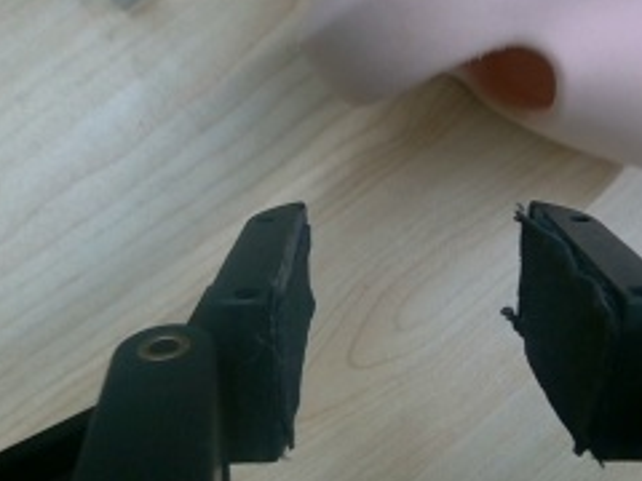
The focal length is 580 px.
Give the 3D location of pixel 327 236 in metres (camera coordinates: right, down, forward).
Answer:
(0.003, -0.001, 0.214)

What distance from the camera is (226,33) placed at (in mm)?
222

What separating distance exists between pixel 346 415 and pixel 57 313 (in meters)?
0.108

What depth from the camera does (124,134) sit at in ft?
0.717

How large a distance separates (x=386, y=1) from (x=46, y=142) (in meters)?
0.146

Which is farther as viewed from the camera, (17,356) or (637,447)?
(17,356)

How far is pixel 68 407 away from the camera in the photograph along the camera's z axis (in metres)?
0.209

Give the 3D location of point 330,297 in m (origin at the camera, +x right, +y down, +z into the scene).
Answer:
(0.004, 0.021, 0.212)

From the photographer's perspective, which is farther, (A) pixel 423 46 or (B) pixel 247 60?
(B) pixel 247 60

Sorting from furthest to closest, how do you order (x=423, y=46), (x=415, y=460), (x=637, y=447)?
1. (x=415, y=460)
2. (x=423, y=46)
3. (x=637, y=447)

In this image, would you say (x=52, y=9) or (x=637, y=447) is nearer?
(x=637, y=447)

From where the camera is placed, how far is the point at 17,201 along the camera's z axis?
0.217 meters

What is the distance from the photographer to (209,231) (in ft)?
0.705

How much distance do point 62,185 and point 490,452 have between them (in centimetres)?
18.3

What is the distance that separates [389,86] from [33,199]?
0.143 meters

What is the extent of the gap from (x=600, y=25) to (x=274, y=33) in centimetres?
12.6

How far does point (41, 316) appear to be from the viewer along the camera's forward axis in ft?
0.698

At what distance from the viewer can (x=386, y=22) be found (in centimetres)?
12.8

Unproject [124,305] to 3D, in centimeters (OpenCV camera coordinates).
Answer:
(-6.9, 2.4, 21.3)

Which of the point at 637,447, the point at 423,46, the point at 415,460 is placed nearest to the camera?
the point at 637,447

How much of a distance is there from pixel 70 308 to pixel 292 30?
129 millimetres

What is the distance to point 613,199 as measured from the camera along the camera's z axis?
0.214 meters

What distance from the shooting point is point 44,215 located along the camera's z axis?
216 millimetres
